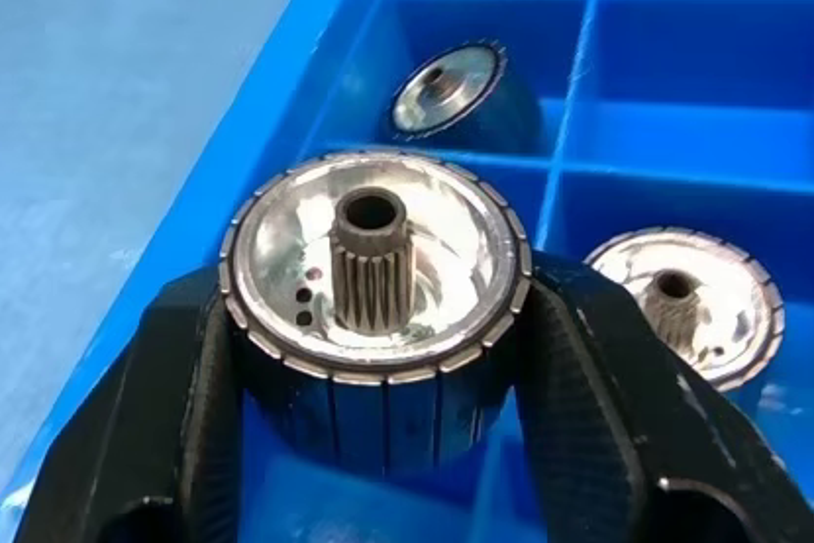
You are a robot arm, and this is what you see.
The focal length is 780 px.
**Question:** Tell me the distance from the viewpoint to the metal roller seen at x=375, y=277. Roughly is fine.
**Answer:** 9 centimetres

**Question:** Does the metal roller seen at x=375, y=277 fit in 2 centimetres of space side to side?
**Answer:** no

